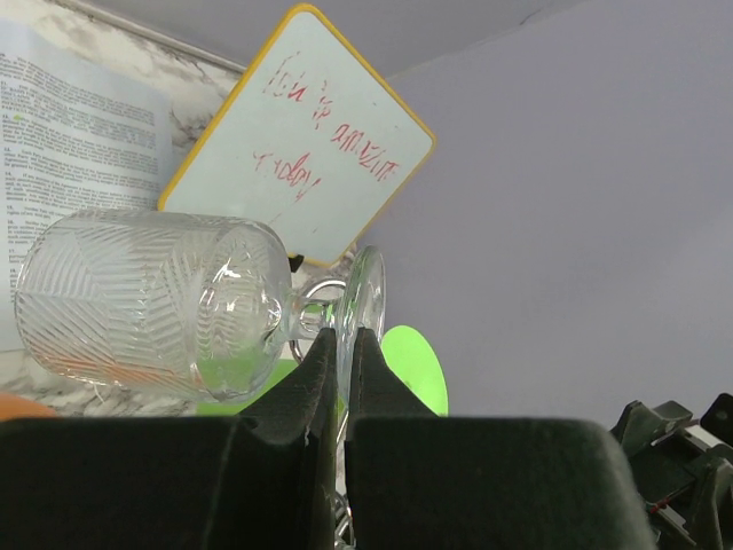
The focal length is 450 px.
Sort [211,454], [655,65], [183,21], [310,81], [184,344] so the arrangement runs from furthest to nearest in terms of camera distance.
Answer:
[655,65], [183,21], [310,81], [184,344], [211,454]

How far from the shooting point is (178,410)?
0.51m

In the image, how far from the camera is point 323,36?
0.46 metres

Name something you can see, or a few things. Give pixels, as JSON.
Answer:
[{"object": "glass", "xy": [150, 304]}]

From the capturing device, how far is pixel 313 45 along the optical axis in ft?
1.52

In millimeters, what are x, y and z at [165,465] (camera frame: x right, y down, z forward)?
(-14, 13, 31)

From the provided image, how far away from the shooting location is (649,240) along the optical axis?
71.8cm

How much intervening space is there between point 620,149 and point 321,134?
49.6 centimetres

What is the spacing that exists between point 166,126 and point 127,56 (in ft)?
0.28

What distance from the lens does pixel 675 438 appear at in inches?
15.90

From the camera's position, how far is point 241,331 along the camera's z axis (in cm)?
14.5

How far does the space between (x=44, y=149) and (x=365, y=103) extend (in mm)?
352

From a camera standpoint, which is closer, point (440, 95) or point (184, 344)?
point (184, 344)

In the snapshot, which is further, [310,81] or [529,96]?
[529,96]

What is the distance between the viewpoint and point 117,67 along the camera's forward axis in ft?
1.66

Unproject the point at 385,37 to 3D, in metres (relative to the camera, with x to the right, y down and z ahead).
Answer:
(0.024, -0.396, 0.726)

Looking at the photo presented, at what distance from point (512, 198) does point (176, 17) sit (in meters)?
0.59

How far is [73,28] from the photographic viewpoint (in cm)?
47.0
